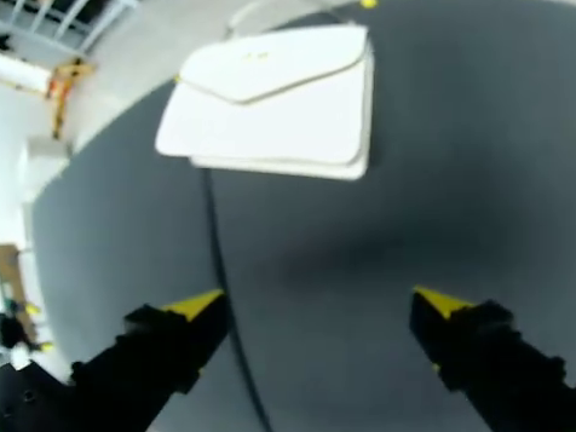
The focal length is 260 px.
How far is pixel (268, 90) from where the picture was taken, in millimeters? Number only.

184

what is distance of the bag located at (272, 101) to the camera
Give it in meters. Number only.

0.186

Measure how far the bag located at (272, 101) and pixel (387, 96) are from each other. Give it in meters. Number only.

0.109

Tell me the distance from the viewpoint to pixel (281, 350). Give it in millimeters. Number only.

251

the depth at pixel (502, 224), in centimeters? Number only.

16.9

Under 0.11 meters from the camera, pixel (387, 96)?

No.

